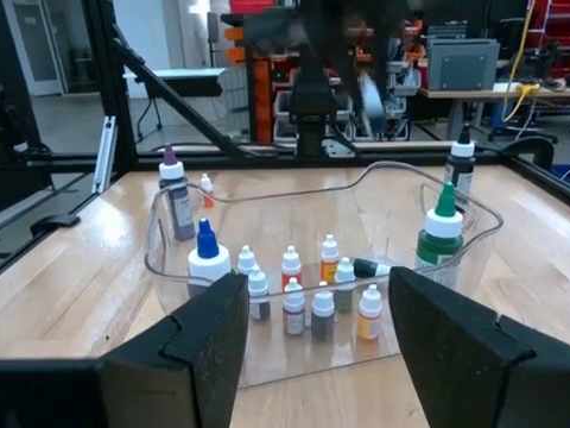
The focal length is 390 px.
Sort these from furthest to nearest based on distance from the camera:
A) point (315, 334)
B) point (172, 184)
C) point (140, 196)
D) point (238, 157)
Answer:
point (238, 157) → point (140, 196) → point (172, 184) → point (315, 334)

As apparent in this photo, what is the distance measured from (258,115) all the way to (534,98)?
5.585 ft

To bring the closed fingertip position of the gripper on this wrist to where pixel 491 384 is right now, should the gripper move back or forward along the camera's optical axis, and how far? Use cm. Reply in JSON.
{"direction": "back", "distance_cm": 4.5}

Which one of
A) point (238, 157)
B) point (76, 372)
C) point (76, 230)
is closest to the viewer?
point (76, 372)

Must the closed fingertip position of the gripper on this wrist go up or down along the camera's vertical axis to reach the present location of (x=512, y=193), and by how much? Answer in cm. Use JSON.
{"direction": "up", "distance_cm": 5.1}

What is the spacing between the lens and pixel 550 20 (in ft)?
10.68

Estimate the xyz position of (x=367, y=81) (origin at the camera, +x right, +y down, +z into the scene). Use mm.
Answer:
(70, -112, 326)

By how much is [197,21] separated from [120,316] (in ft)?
15.89

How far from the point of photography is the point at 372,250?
45.2cm

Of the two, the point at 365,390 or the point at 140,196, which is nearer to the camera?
the point at 365,390

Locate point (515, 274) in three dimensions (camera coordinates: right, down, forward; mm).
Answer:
(240, 62, 399)

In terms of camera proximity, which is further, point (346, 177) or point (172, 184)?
point (346, 177)

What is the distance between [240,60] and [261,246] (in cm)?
254.0

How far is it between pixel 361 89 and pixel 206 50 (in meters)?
4.82

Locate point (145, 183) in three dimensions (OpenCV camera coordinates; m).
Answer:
(-0.249, -0.054, 0.689)

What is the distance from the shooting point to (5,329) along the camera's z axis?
34.4 centimetres

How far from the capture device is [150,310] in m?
0.36

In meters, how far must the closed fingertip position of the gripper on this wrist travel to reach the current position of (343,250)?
0.35

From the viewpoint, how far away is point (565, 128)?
3.50 metres

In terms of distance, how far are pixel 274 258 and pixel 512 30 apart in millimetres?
3746

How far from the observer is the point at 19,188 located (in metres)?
2.61

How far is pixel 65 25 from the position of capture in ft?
13.88

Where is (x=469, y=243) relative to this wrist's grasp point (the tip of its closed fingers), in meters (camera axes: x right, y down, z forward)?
(0.120, 0.002, 0.163)

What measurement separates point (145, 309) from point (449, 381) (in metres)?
0.34

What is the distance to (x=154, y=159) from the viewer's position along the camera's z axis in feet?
2.49

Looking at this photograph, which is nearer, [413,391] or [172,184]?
[413,391]

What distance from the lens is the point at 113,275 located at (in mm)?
421
